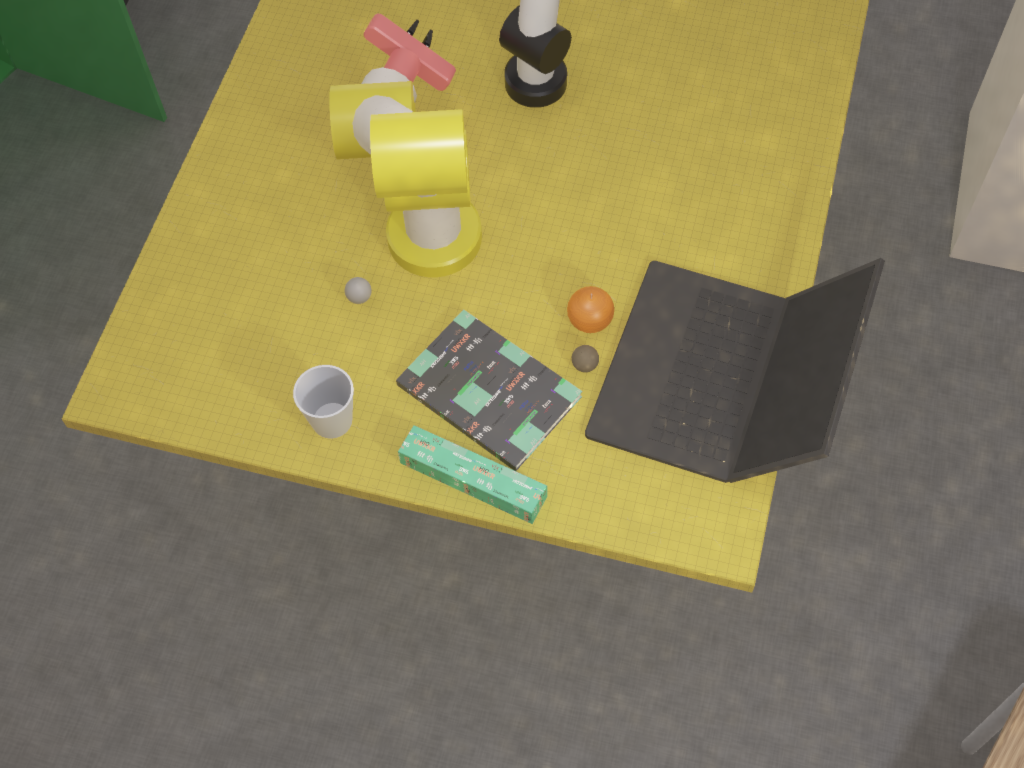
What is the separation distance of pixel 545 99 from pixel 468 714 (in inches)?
43.50

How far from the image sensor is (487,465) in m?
1.88

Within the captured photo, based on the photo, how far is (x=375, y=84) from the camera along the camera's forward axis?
2028mm

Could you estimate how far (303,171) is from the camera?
2.18 m

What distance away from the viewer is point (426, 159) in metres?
1.76

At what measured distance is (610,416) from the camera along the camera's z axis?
76.62 inches

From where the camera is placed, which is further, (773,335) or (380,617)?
(380,617)

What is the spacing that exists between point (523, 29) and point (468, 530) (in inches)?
39.63

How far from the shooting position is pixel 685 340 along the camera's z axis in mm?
2003

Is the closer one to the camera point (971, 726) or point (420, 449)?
point (420, 449)

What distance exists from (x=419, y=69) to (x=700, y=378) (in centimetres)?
65.0

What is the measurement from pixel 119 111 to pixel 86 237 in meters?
0.35

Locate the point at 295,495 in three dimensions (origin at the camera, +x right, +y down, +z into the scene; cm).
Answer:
(-42.7, 22.0, 272.7)

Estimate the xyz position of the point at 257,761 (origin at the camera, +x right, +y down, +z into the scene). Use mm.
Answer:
(-456, 677, 2478)

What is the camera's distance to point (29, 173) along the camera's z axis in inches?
123.07

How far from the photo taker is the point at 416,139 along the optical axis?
175.7cm

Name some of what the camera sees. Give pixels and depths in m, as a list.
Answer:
- cup (325, 400): 1.968 m
- book (489, 389): 1.966 m

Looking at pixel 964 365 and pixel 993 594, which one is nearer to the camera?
pixel 993 594
